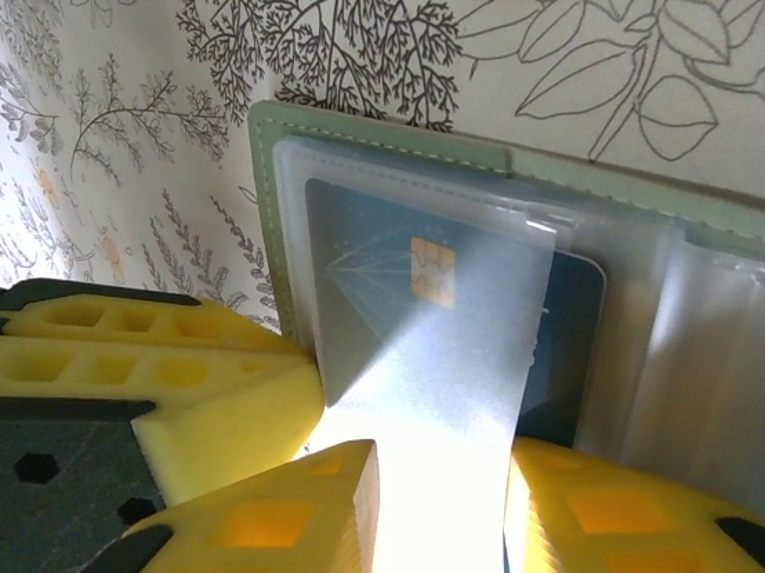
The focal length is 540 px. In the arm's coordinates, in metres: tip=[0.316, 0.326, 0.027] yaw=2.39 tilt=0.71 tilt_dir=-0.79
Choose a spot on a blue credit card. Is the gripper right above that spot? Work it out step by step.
Blue credit card: pixel (570, 327)
Where the gripper would land: (473, 435)
Error right in the image ≈ 0.016 m
Error up in the image ≈ 0.028 m
Image right, in the arm's axes = (cos(yaw), sin(yaw)) = (cos(2.39), sin(2.39)) = (-0.731, 0.683)
Image up, in the arm's axes = (-sin(yaw), cos(yaw)) = (-0.683, -0.731)
Move = error right × image right + error up × image up = 0.016 × (-0.731, 0.683) + 0.028 × (-0.683, -0.731) = (-0.031, -0.010) m
New position = tip + move = (0.316, 0.326) + (-0.031, -0.010) = (0.285, 0.316) m
Distance to move = √((-0.031)² + (-0.010)²) = 0.033 m
Lined up (within 0.02 m)? 0.033 ≥ 0.02, so no
